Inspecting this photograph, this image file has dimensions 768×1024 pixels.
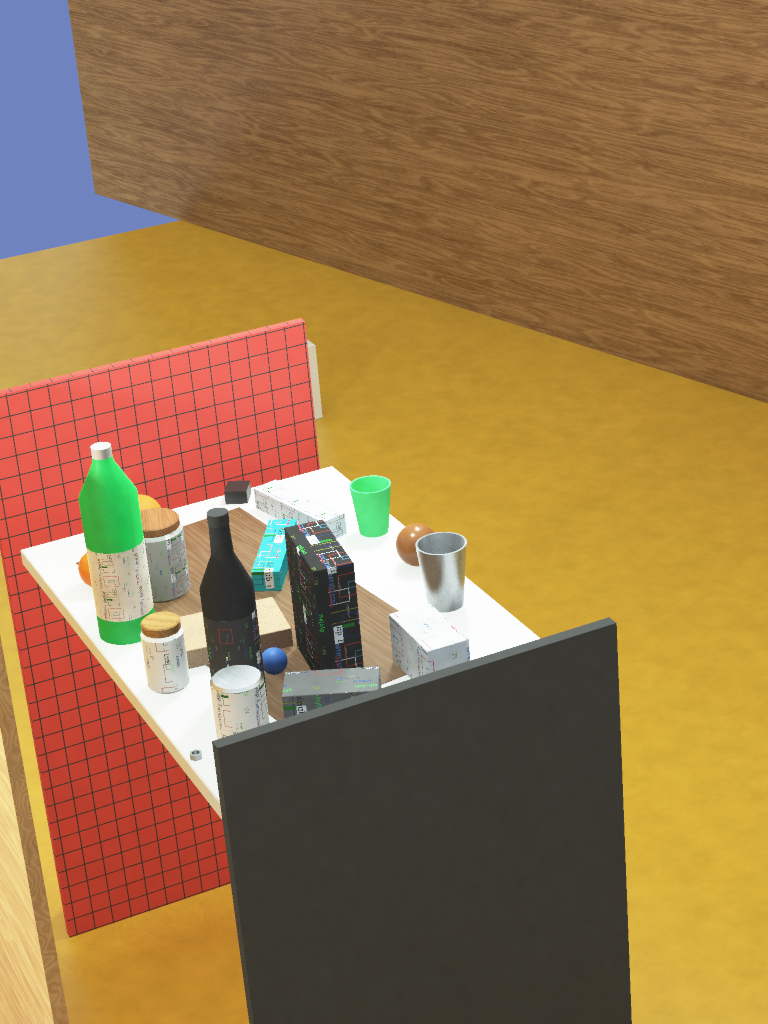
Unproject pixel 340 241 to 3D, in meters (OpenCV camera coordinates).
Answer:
(-0.146, -0.906, 7.295)

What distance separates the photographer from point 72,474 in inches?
146.51

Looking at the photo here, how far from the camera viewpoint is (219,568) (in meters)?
3.007

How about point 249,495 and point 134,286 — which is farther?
point 134,286

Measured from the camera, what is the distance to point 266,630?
3242 millimetres

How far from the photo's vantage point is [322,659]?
3.092 metres

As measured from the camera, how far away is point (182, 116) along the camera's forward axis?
7752mm

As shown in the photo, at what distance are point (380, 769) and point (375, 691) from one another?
11.1cm

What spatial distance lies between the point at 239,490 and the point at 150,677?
0.639 meters

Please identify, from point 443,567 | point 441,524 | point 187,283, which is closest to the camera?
point 443,567

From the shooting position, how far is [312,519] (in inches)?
140.54

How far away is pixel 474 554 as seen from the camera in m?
5.358

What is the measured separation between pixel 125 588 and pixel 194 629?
12.0 cm

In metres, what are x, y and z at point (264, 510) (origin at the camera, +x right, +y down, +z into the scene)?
(-0.202, -0.003, 3.684)

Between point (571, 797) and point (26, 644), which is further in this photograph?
point (26, 644)

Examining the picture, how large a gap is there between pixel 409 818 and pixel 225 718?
0.937ft

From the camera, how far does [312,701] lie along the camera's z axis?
117.30 inches
